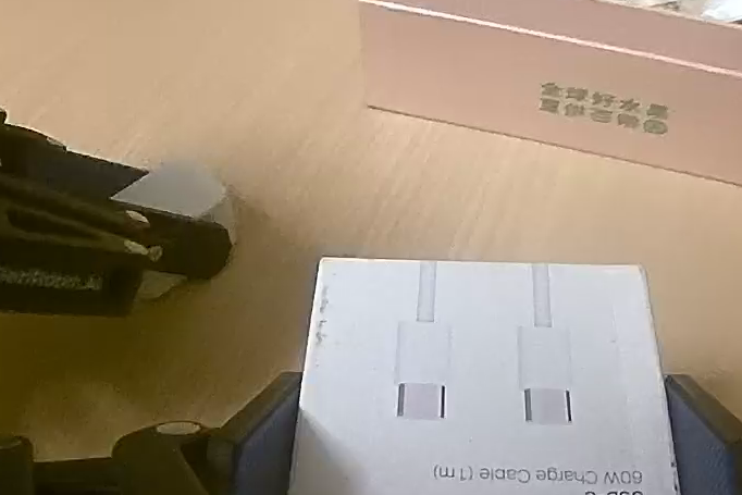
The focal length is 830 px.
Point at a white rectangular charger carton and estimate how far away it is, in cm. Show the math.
Location: (481, 460)
Endpoints: (297, 433), (672, 442)
Size in the image = sqrt((672 - 297)^2 + (442 - 433)^2) = 375 px
True size ≈ 5.4 cm
Distance from the camera = focal length * true size / size in the image = 830 * 5.4 / 375 = 12.0 cm
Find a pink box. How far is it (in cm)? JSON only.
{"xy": [680, 93], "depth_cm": 29.2}
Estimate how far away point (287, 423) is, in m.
0.113
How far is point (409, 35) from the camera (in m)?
0.310
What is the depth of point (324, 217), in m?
0.292
